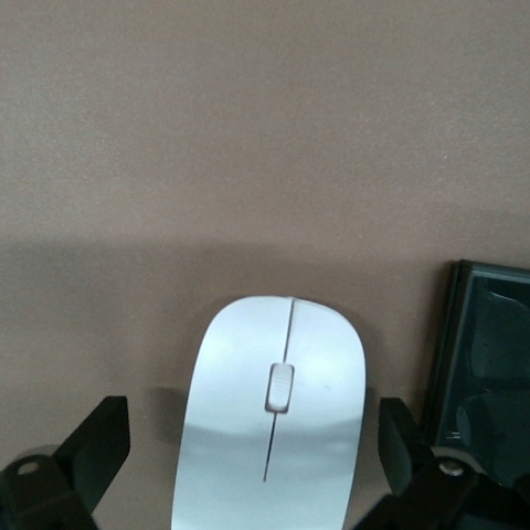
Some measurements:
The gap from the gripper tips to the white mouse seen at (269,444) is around 3.6 cm.
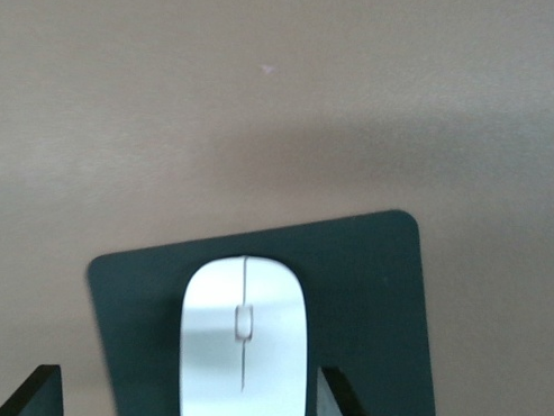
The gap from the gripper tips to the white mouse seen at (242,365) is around 3.6 cm.
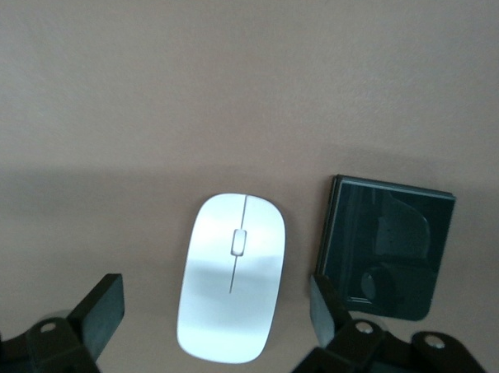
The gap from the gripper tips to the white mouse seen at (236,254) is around 2.8 cm.
